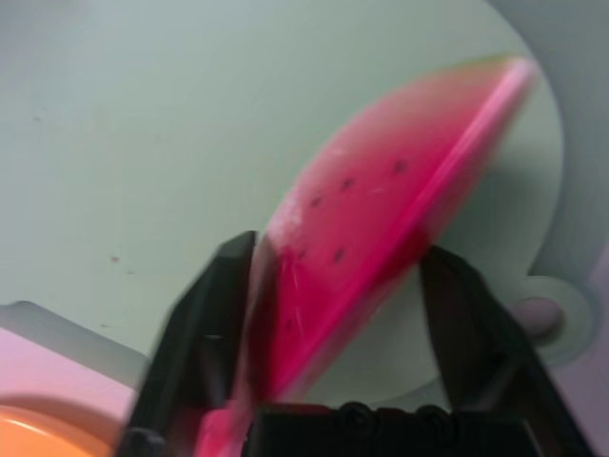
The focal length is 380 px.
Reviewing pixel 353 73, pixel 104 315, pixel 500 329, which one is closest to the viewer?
pixel 500 329

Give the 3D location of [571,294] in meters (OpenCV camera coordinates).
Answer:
(0.098, 0.023, 0.136)

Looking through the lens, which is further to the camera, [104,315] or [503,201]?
[104,315]

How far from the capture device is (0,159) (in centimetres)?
17.1

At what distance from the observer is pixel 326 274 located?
91 mm

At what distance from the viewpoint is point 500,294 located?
0.469 ft

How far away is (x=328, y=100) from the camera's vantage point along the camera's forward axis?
13.4 cm

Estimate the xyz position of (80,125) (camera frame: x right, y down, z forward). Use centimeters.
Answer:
(-9.5, -4.5, 15.8)

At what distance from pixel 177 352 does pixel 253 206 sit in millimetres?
82

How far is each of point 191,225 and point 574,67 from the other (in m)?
0.15

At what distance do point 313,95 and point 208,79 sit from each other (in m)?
0.04

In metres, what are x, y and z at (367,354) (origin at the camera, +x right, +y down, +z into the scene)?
(0.027, 0.053, 0.160)

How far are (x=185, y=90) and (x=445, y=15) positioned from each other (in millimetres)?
96

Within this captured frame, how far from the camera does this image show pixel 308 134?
13.9cm

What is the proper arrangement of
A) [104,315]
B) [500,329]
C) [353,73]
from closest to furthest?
[500,329]
[353,73]
[104,315]

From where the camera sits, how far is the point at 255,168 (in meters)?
0.15

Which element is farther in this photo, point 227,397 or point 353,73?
point 353,73

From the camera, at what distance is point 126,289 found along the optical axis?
0.576 ft

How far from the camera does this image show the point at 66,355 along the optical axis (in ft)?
0.65

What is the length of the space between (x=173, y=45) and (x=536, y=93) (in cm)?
12.9

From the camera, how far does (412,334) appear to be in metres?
0.15

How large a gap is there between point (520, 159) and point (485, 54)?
0.04 metres

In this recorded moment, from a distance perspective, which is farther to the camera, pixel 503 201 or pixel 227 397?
pixel 503 201
